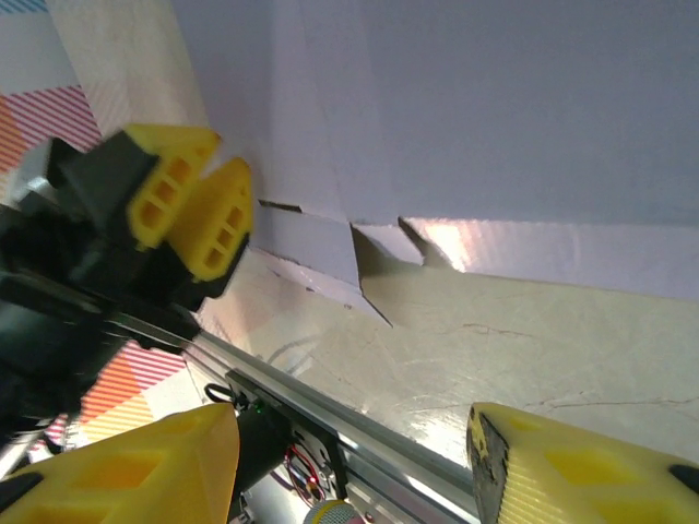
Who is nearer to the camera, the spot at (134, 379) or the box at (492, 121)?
the box at (492, 121)
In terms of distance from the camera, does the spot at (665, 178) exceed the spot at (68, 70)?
no
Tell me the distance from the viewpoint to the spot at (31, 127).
53.3cm
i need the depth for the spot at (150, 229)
17.8cm
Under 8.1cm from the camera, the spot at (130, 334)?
no
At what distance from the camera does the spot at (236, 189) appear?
21.6cm
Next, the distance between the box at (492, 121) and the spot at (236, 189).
12.8cm
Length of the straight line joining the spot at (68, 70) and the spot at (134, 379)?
43.6cm
